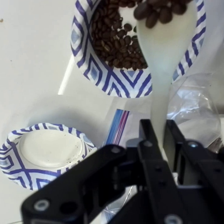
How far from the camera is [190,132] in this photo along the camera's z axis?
304 mm

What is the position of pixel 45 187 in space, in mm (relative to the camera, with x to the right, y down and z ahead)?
(-27, 31, 94)

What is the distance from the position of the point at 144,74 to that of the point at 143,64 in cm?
1.3

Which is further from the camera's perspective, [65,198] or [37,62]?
[37,62]

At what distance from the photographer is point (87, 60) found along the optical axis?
0.263 meters

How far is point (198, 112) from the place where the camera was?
29.0 cm

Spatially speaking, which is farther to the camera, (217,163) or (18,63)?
(18,63)

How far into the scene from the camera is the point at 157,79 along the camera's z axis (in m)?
0.151

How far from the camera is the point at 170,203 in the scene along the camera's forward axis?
76 millimetres

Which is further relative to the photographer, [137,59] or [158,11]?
[137,59]

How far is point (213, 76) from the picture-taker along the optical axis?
1.083 feet

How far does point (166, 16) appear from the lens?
0.137 meters

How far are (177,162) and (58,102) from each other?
231 mm

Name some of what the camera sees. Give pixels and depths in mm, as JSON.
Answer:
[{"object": "white plastic spoon", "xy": [163, 59], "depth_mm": 147}, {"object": "blue-and-white patterned paper bowl", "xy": [129, 83], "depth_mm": 294}]

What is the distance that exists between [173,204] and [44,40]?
0.254 metres

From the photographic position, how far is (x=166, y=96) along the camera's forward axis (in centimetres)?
15.3

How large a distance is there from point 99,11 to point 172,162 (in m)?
0.187

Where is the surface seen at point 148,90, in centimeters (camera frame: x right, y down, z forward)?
(4.6, -2.8, 29.0)
